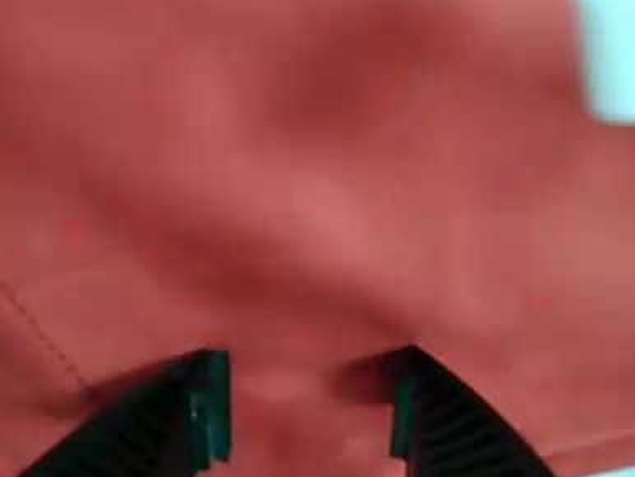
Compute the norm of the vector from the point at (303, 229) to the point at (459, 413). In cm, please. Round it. 4
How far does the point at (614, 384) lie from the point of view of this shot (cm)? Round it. 15
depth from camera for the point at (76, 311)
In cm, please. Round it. 12
